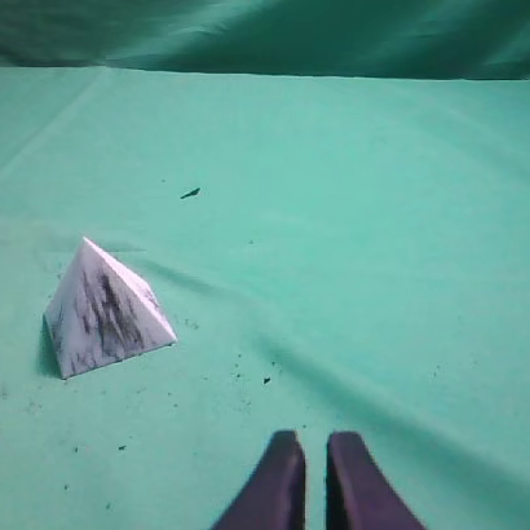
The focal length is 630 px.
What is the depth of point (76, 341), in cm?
32.5
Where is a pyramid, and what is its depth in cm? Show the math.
Position in the image: (104, 316)
Opposite edges: (81, 243), (119, 359)
Size in pixels = sqrt((119 - 81)**2 + (359 - 243)**2) = 122 px
Actual size ~ 6.3 cm
Distance from the camera = focal length * actual size / size in pixels = 630 * 6.3 / 122 = 32.5 cm
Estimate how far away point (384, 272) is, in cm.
39.1
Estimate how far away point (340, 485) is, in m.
0.095
